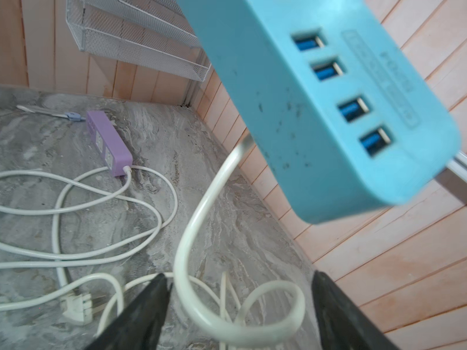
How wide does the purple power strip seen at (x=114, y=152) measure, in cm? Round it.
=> 5
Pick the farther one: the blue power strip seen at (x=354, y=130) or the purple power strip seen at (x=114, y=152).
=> purple power strip
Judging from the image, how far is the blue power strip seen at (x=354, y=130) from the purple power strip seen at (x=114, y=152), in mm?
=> 433
